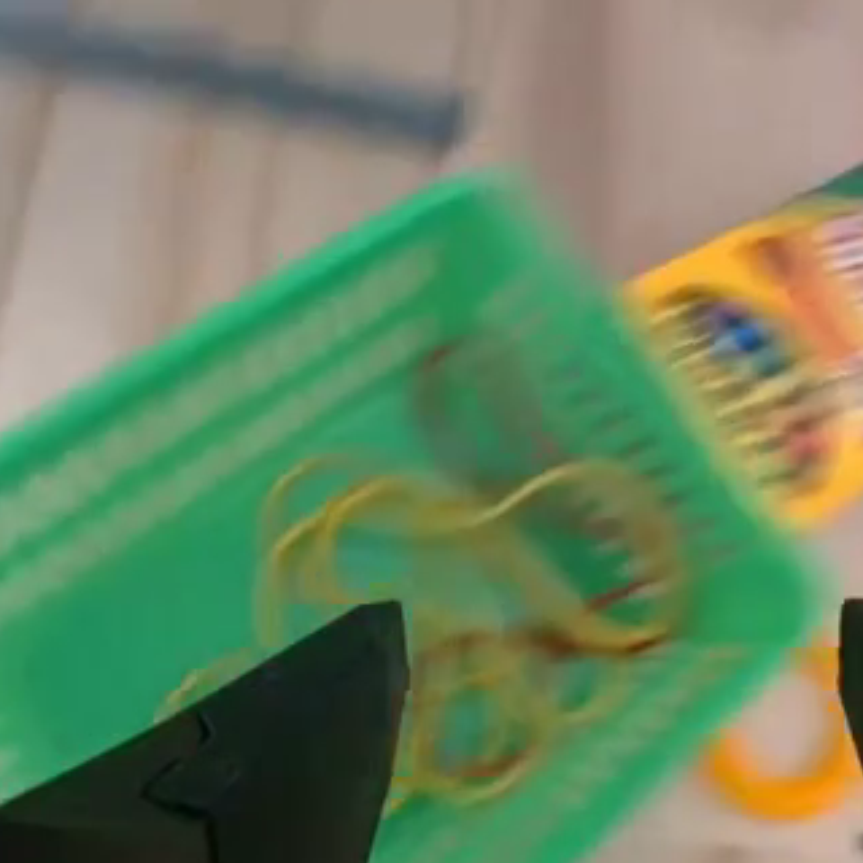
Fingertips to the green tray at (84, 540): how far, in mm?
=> About 123 mm from the green tray at (84, 540).
